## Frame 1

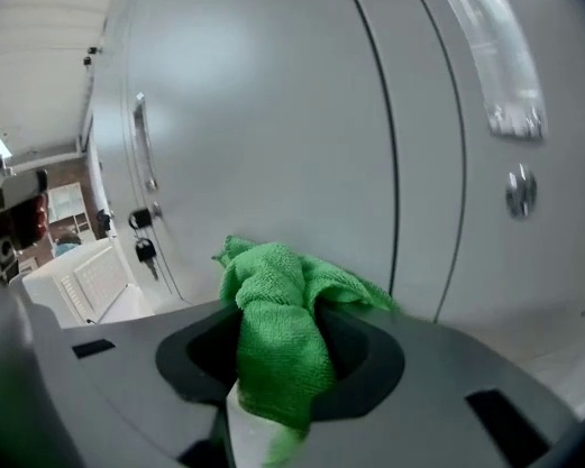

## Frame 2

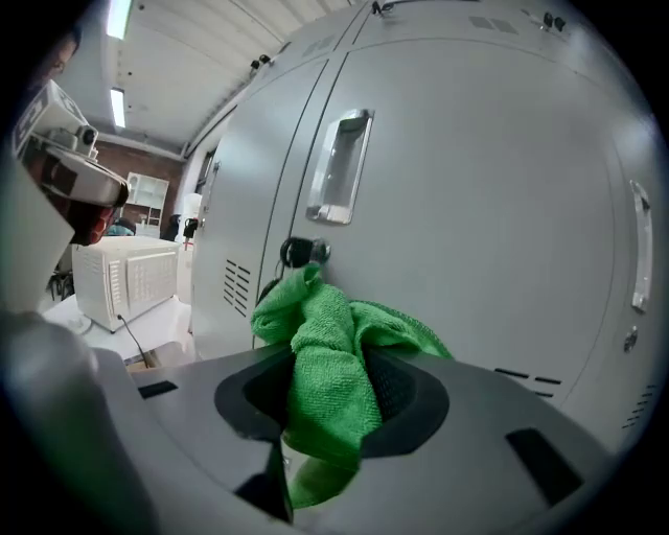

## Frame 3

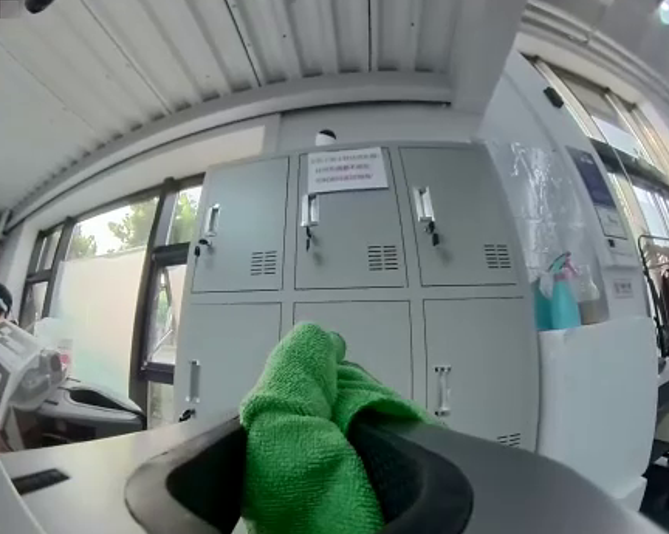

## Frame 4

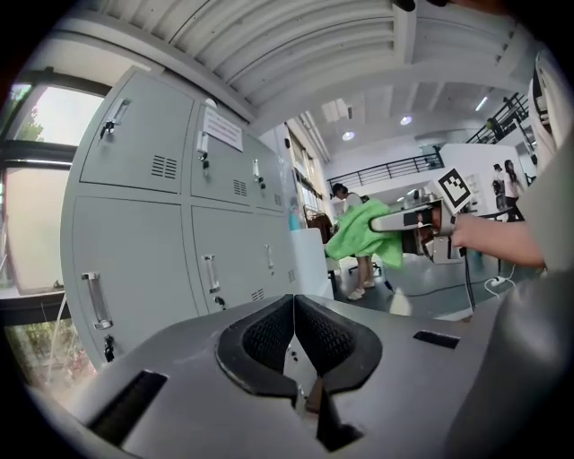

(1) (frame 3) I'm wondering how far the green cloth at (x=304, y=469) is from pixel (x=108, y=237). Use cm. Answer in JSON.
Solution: {"estimate_cm": 279.8}
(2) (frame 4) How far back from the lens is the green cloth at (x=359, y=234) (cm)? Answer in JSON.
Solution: {"estimate_cm": 22.4}
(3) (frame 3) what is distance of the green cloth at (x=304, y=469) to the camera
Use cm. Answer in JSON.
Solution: {"estimate_cm": 5.7}
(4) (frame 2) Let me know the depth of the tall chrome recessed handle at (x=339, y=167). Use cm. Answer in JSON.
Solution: {"estimate_cm": 11.5}
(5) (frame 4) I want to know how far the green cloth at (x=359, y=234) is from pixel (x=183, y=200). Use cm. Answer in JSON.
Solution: {"estimate_cm": 44.9}
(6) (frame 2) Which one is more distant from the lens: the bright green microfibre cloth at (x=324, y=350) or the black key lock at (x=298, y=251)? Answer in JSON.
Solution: {"estimate": "black key lock"}
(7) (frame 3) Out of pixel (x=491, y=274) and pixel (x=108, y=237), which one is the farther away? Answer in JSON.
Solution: {"estimate": "pixel (x=108, y=237)"}
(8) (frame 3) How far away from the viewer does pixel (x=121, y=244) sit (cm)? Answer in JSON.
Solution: {"estimate_cm": 165.3}
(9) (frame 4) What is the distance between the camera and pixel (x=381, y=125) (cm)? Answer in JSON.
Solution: {"estimate_cm": 403.6}
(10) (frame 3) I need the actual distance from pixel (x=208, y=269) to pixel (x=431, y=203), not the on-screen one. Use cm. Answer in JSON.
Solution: {"estimate_cm": 63.7}
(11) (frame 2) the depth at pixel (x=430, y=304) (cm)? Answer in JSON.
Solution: {"estimate_cm": 8.5}
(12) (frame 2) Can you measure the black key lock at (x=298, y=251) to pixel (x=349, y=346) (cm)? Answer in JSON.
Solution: {"estimate_cm": 6.8}
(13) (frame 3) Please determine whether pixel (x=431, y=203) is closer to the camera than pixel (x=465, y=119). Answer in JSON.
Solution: {"estimate": true}
